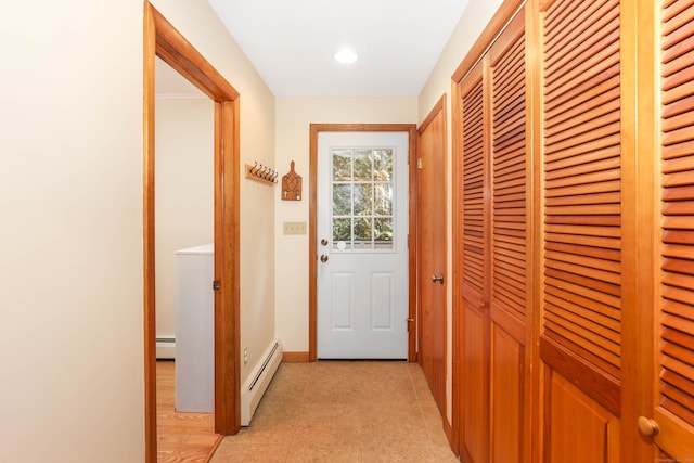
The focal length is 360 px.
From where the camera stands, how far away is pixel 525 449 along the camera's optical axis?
3.92 feet

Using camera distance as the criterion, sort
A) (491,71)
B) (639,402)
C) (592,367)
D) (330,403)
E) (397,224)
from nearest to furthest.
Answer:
(639,402) → (592,367) → (491,71) → (330,403) → (397,224)

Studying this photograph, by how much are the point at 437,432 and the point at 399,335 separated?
1.09 metres

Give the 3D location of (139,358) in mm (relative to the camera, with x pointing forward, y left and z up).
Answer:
(1193, 686, -419)

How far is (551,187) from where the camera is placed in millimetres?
1034

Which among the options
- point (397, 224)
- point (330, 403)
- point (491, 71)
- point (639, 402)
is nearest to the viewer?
point (639, 402)

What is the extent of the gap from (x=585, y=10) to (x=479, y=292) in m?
1.13

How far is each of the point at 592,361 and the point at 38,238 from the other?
1331 millimetres

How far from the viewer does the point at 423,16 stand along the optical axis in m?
1.92

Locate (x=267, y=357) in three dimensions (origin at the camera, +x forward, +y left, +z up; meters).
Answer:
(2.82, 0.62, -0.98)

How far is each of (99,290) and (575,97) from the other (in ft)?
4.53

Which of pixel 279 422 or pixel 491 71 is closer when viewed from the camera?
pixel 491 71

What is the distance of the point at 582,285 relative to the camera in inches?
35.5

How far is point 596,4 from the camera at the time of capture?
33.4 inches

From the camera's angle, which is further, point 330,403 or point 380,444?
point 330,403

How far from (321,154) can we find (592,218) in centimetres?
258

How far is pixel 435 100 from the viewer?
8.24 ft

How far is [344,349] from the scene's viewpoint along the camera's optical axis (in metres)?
3.24

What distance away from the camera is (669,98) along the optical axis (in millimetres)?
637

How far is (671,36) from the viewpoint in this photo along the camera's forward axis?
633 millimetres

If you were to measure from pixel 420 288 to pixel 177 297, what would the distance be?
1913 millimetres

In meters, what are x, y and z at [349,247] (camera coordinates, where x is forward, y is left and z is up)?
(3.24, -0.02, -0.15)

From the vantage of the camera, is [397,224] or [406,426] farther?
[397,224]
